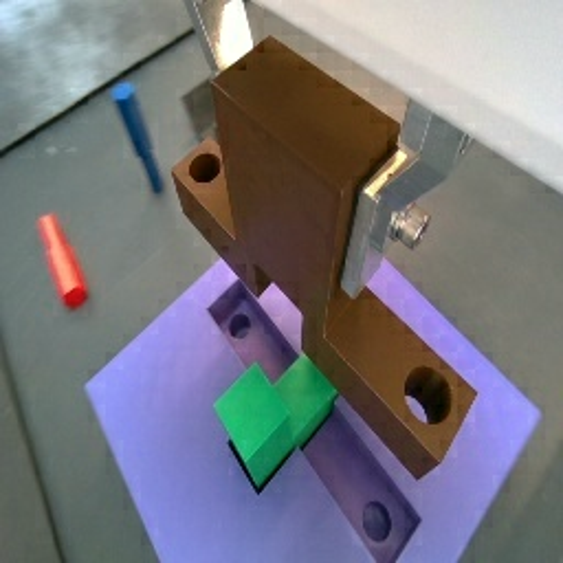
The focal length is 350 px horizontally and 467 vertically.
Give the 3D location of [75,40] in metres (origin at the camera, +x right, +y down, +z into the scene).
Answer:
(-0.284, -0.261, 0.487)

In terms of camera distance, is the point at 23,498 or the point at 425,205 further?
the point at 425,205

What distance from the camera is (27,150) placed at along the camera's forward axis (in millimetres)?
466

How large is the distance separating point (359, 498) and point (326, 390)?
60 mm

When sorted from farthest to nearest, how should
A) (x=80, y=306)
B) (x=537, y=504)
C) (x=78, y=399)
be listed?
1. (x=80, y=306)
2. (x=78, y=399)
3. (x=537, y=504)

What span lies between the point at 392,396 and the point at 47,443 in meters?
0.298

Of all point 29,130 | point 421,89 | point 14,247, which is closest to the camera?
point 421,89

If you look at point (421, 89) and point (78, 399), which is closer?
point (421, 89)

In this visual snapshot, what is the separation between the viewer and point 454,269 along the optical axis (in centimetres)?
33.9

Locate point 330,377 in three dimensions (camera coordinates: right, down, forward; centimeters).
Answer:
(3.0, 3.7, 18.3)

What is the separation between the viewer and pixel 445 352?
0.249 meters

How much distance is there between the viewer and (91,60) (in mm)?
496

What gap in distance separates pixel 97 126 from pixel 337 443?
0.448 meters

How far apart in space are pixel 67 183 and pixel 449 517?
47.8 centimetres

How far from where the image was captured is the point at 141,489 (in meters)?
0.225

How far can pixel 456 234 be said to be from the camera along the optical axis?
1.170 ft

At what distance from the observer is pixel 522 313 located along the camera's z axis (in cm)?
31.5

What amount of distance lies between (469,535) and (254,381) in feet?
0.482

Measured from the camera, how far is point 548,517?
249mm

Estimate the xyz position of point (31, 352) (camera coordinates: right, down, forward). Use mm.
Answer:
(-239, 51, 336)

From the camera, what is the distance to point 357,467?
0.241 metres

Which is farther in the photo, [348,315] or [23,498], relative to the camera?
[23,498]
